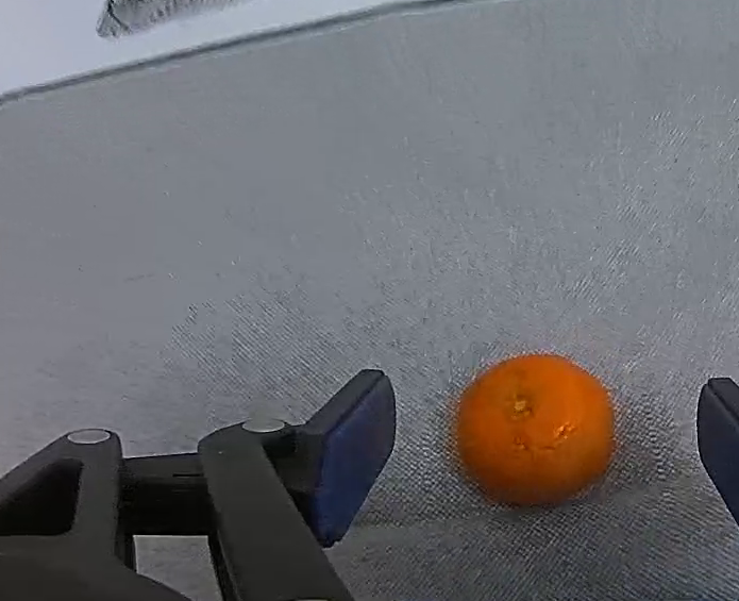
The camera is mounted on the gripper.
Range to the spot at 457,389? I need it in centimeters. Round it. Around 21 cm.
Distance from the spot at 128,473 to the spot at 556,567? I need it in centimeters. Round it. Straight line: 12 cm.
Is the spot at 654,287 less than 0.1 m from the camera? No.
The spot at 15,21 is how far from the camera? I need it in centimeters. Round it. It's 39 cm away.
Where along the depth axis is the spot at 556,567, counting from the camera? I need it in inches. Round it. Roughly 7 in from the viewpoint.
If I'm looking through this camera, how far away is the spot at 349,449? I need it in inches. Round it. 5 in from the camera.
